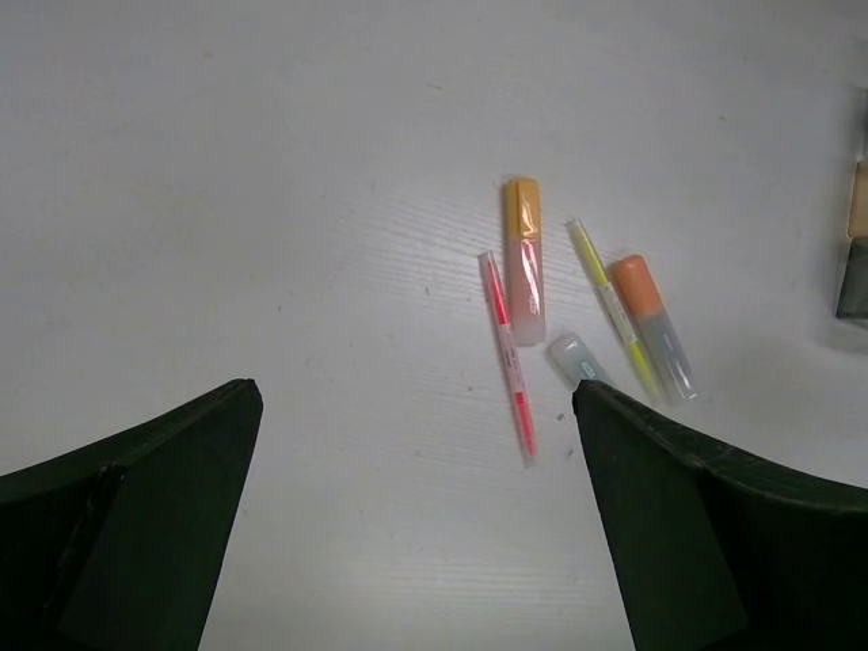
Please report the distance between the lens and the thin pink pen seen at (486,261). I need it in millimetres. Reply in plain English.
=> In this image, the depth of the thin pink pen seen at (486,261) is roughly 370 mm.
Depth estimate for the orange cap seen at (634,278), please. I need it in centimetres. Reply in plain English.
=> The orange cap seen at (634,278) sits 38.3 cm from the camera.
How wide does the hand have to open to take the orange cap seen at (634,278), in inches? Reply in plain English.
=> From the image, the width of the orange cap seen at (634,278) is estimated at 1.0 in.
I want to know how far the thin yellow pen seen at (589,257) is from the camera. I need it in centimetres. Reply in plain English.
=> Looking through the camera, the thin yellow pen seen at (589,257) is about 38.9 cm away.
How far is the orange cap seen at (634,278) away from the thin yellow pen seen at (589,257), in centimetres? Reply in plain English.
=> From the orange cap seen at (634,278) to the thin yellow pen seen at (589,257) it is 3.5 cm.
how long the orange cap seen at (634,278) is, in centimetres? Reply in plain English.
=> The true length of the orange cap seen at (634,278), not its pixel size, is 4.4 cm.
